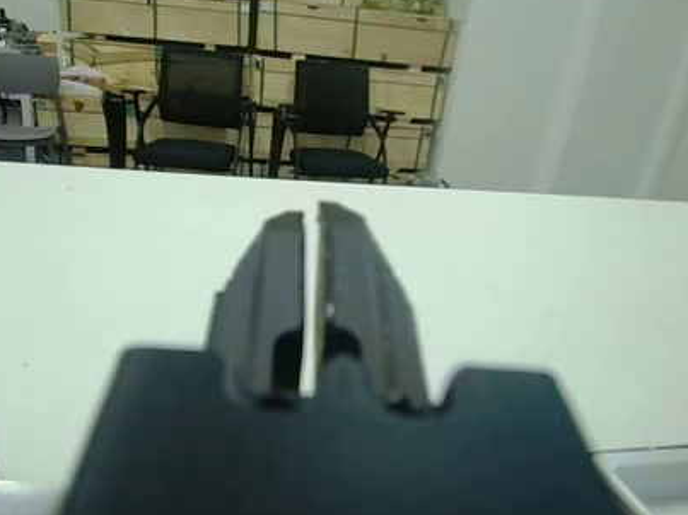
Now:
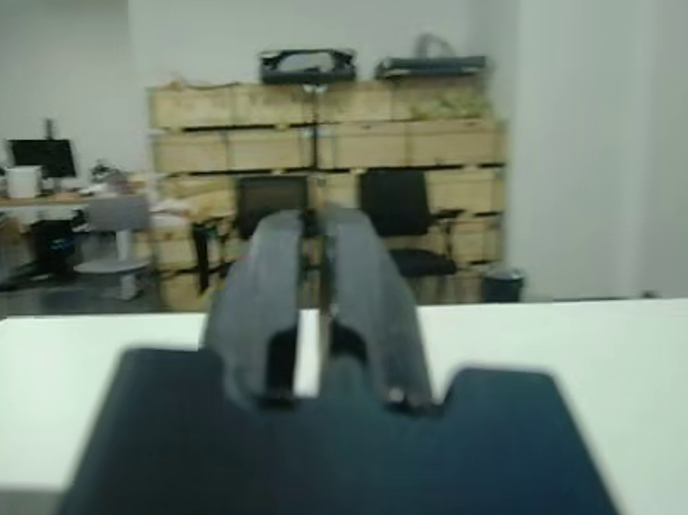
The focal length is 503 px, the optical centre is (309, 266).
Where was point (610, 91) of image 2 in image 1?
[564, 3]
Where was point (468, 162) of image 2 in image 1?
[414, 63]
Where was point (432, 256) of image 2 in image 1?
[364, 158]
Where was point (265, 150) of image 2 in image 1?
[197, 20]
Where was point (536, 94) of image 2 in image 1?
out of view
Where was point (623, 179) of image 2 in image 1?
[560, 100]
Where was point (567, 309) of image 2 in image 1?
[500, 202]
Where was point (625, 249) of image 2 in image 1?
[549, 171]
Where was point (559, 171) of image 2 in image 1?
[501, 84]
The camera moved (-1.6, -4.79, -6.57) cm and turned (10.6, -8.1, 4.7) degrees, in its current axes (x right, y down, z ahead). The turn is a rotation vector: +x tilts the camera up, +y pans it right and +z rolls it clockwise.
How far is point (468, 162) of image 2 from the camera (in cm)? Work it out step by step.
Same point in image 1: (414, 63)
Lens distortion: small
Corrected for the turn = (414, 63) rotated by (-10.6, 8.1, -4.7) degrees = (469, 149)
Shift in y = 149 - 162 = -13 px
Pixels from centre = 149 - 266 = -117 px
Depth = (focal length · move down - pixels from centre · move ahead) / shift = (503 · (-4.79) - (-117) · (-6.57)) / (-13) = (-2409.37 - 768.69) / (-13) = -3178.06 / (-13) = 244.5 cm
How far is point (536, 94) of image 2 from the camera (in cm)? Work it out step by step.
Same point in image 1: out of view, so can't triangulate
Estimated depth ≈ 226.4 cm
